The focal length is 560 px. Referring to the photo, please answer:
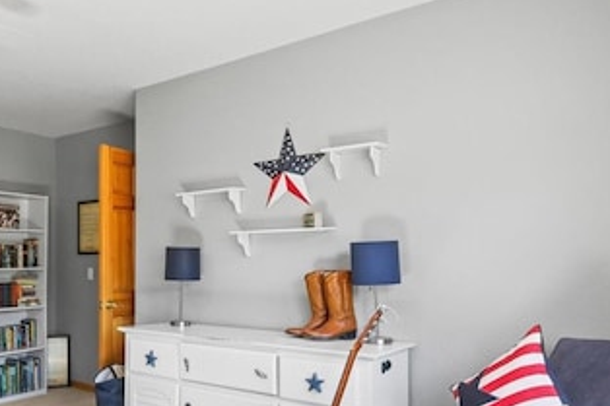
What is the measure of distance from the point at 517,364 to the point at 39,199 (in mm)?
4437

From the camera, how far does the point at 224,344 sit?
9.34 feet

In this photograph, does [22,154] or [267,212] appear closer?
[267,212]

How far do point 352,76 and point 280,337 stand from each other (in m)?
1.47

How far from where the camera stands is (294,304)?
3.27m

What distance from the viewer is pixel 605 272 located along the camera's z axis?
2.55 metres

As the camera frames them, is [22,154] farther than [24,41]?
Yes

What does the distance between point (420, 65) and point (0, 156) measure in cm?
386

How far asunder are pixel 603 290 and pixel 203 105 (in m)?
2.47

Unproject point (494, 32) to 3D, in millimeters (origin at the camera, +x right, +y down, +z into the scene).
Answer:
(834, -766, 2895)

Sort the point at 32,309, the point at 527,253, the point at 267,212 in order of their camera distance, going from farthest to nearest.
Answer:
1. the point at 32,309
2. the point at 267,212
3. the point at 527,253

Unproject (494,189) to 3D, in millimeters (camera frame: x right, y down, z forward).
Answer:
(839, -44, 2809)

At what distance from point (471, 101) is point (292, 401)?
165cm

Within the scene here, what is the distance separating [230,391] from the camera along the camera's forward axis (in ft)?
9.24

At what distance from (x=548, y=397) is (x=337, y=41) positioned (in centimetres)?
215

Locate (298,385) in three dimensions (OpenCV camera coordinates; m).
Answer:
(-0.04, 0.87, 2.62)

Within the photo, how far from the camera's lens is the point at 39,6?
2736 mm

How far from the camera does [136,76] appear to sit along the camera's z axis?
3834 mm

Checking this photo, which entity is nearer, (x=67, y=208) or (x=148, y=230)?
(x=148, y=230)

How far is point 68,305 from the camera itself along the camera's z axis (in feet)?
16.8

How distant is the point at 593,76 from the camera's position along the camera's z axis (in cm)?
266

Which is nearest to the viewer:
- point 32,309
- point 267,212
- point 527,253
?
point 527,253

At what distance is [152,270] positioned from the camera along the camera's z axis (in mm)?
3895
